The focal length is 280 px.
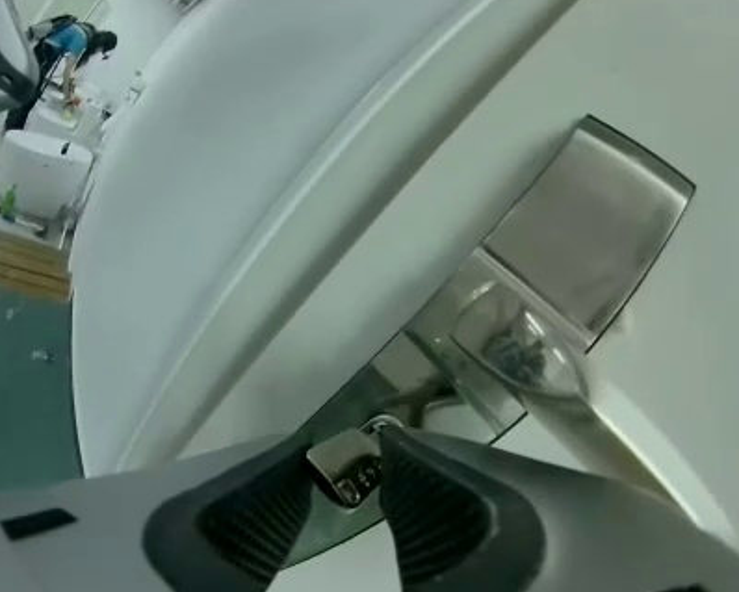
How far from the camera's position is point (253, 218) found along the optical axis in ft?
0.936

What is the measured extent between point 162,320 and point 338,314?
0.326 metres

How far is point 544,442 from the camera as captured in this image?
0.371 ft

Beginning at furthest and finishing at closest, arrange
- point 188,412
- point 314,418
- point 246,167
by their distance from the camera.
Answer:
point 246,167
point 188,412
point 314,418

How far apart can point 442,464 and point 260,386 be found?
0.454 feet

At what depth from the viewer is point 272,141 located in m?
0.309

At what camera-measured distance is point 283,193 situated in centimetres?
25.9

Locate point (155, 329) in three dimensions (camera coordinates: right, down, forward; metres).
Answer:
(-0.314, 0.050, 0.344)

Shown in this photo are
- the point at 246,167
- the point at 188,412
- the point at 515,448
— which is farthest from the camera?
the point at 246,167

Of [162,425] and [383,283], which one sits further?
[162,425]

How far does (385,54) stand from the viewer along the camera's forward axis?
260 mm

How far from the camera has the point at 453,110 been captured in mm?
186

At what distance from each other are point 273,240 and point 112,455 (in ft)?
1.758

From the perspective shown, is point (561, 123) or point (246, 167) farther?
point (246, 167)

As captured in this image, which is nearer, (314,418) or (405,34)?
(314,418)

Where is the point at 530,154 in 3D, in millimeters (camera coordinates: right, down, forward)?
(91, -78, 138)

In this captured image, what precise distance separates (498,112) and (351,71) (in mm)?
219

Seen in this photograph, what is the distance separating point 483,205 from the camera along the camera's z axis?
144 mm

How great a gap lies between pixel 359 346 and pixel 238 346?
129 mm

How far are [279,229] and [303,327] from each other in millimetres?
109

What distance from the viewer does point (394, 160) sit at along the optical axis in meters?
0.199

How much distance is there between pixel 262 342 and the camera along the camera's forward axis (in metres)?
0.214

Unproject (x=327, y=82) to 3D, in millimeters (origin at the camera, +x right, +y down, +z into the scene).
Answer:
(-46, -262, 292)
